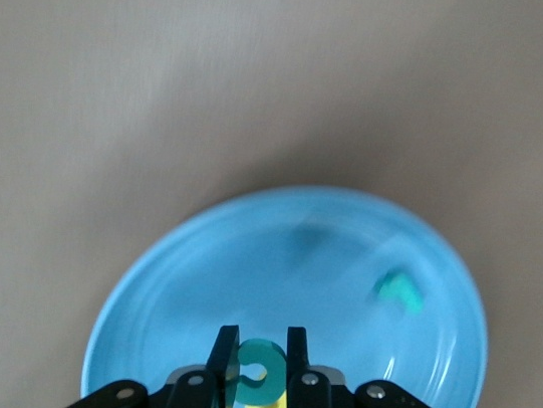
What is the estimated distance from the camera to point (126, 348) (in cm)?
19.1

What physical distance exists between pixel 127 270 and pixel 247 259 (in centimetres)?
5.9

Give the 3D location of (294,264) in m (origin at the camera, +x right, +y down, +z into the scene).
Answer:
(0.012, 0.030, 0.195)

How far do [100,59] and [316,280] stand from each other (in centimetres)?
14.4

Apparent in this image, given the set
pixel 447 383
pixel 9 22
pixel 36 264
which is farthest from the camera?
pixel 447 383

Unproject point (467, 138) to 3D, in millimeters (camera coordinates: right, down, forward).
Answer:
(102, -34, 197)

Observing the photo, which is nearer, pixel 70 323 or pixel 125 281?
pixel 125 281

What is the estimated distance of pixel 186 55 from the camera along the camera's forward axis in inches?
6.85

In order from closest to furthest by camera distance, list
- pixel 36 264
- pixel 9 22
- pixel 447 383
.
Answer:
pixel 9 22
pixel 36 264
pixel 447 383

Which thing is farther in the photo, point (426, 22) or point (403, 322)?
point (403, 322)

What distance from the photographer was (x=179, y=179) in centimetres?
18.5

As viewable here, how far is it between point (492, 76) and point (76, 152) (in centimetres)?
20.4

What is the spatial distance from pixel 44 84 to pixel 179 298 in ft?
0.372

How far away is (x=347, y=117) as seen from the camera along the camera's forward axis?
0.616 feet

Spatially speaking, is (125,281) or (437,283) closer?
(125,281)

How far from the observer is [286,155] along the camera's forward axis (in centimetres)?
18.8

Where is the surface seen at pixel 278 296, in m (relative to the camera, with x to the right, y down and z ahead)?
(0.004, 0.047, 0.198)

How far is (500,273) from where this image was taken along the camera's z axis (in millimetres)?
216

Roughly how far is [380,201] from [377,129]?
37mm

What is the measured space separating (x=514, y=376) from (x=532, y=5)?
211mm

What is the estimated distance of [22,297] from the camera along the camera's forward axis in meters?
0.189

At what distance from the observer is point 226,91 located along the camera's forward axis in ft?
0.588

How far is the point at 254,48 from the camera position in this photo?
0.176 meters
